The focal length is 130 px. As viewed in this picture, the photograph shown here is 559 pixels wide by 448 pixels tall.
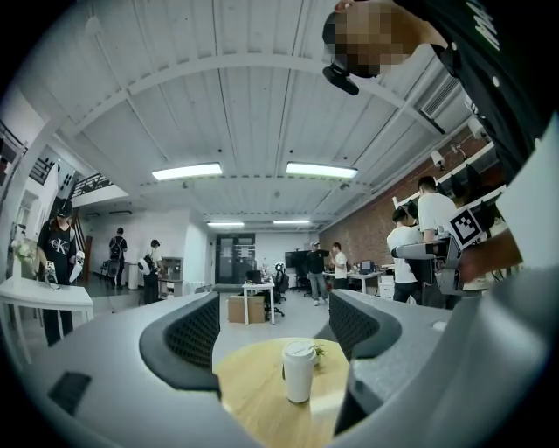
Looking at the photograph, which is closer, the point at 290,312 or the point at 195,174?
the point at 195,174

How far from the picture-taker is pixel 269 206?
408.2 centimetres

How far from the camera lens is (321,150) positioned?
80.00 inches

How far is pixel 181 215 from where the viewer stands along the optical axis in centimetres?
343.2

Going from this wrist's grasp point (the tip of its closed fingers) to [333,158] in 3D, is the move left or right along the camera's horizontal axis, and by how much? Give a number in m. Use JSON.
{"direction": "right", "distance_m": 1.004}

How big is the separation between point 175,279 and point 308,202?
172.54 inches

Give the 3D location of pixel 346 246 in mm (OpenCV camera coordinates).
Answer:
(2311, 736, 4203)

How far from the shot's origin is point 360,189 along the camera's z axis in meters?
2.963

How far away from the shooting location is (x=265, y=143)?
188.8 cm

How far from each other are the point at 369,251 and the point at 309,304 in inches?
86.83

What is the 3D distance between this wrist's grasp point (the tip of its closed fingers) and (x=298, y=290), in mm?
5886

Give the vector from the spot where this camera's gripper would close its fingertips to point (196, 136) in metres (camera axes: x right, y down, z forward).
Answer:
(-1.230, -1.369, 1.466)

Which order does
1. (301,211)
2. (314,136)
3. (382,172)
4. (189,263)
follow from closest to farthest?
(314,136), (382,172), (189,263), (301,211)

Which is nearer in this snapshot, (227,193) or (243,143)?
(243,143)

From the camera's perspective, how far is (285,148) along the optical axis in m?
1.987

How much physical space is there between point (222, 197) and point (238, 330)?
3.100 metres

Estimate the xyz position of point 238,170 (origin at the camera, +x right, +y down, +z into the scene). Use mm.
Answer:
(-802, -1078, 2435)

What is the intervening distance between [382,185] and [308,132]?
2374 mm

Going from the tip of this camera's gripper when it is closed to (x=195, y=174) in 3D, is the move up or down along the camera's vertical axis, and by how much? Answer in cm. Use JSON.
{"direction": "up", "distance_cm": 84.0}

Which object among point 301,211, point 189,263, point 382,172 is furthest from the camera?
point 301,211

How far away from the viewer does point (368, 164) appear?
2286 mm

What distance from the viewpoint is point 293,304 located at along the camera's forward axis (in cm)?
336.9

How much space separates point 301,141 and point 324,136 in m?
0.360

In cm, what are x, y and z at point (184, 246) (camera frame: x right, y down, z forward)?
(-262.4, 60.1, 321.9)

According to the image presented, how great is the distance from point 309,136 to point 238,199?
2.470 metres

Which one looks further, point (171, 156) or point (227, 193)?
point (227, 193)

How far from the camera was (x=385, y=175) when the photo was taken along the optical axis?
2.552m
